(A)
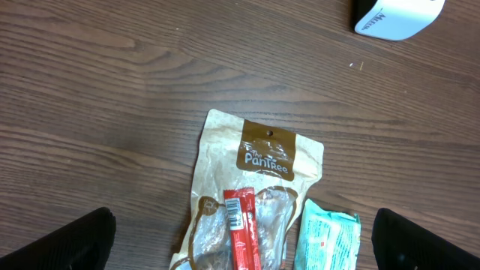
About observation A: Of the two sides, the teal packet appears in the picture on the right.
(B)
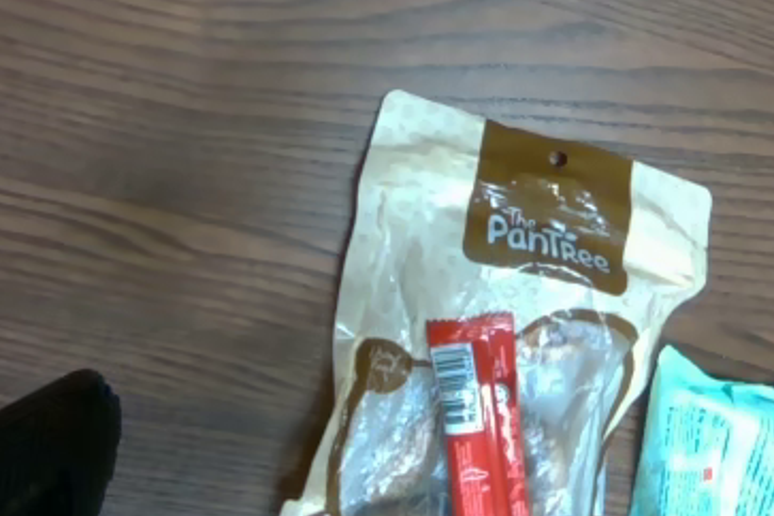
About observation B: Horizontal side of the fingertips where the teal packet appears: right
